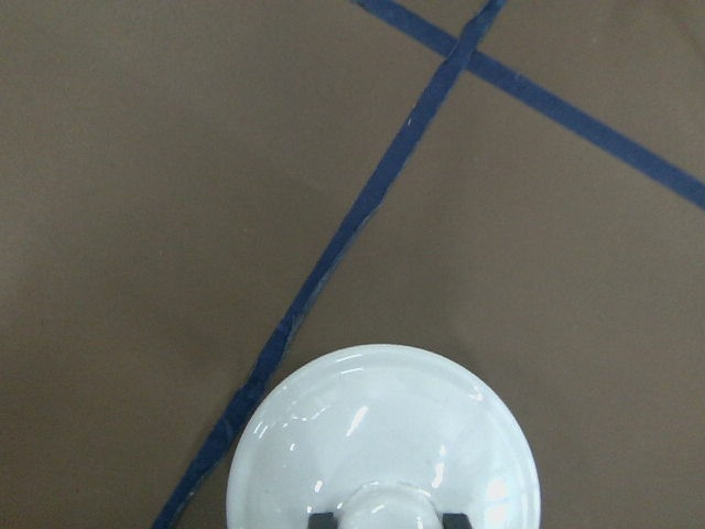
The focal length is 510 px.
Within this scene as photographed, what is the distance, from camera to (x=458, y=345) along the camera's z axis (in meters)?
0.203

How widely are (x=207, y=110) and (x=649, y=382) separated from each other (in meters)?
0.210

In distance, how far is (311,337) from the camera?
0.669ft

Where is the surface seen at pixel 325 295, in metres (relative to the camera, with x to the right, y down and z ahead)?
(-0.011, 0.011, 0.206)

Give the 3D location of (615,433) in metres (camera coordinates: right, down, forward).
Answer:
(0.102, 0.065, 0.200)

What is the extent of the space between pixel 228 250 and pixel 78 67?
0.336 ft

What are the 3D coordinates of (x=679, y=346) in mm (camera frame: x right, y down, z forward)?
(130, 31, 203)

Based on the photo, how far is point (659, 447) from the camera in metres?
0.199

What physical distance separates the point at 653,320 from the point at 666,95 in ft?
0.310

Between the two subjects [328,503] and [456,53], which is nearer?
[328,503]

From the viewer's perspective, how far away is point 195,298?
0.205 m

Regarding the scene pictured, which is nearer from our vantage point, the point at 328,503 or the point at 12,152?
the point at 328,503

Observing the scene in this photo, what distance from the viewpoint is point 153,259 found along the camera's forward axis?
0.207 meters

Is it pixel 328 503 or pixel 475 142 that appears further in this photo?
pixel 475 142

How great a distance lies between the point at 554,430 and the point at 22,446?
0.208 metres

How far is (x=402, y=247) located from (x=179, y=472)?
124 mm

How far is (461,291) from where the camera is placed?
206 millimetres

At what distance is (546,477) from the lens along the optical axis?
19.7 centimetres

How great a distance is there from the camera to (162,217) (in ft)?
0.687

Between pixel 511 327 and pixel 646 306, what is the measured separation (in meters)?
0.055

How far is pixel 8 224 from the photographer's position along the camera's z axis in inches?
8.25
